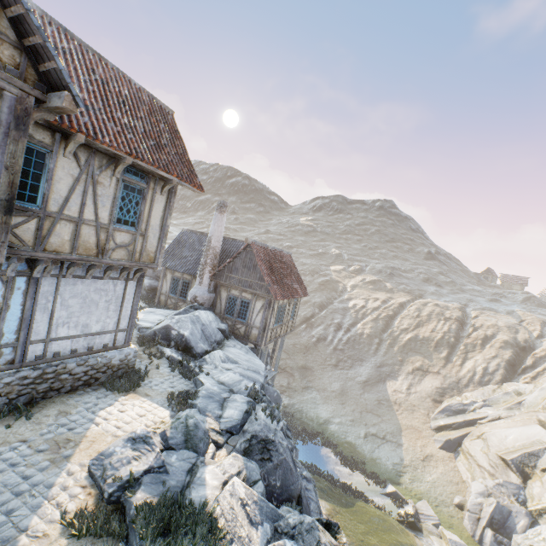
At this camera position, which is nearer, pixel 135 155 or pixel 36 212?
pixel 36 212

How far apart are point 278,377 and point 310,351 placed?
765cm

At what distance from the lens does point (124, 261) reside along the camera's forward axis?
27.0 feet

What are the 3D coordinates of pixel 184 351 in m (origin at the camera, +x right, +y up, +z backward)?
(-3.96, -3.54, -12.24)

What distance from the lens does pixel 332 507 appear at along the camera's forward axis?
54.9 feet

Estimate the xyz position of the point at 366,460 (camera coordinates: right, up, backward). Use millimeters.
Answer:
(7731, -15498, -22594)

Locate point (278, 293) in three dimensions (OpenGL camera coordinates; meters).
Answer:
(0.33, -1.19, -16.14)

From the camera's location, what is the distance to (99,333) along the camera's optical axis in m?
8.66

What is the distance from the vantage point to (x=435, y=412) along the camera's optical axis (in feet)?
94.3

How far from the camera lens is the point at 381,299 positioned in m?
52.9

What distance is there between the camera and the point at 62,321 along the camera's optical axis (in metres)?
7.68

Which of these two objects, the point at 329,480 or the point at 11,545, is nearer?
the point at 11,545

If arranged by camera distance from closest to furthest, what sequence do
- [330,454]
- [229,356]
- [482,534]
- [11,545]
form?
[11,545]
[229,356]
[482,534]
[330,454]

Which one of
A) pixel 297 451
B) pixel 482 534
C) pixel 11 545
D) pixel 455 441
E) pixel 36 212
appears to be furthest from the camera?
pixel 455 441

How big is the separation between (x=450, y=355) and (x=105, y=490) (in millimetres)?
42921

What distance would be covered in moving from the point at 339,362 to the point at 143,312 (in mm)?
27881

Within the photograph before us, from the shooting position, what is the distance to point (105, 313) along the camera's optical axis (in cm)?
873

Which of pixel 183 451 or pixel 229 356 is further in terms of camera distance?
pixel 229 356

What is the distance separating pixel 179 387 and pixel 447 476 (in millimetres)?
24386

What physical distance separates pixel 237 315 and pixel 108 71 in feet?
41.1

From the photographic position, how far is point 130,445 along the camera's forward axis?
601 cm

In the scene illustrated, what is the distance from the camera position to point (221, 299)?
56.7 feet

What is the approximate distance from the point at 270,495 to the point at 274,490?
0.14 m
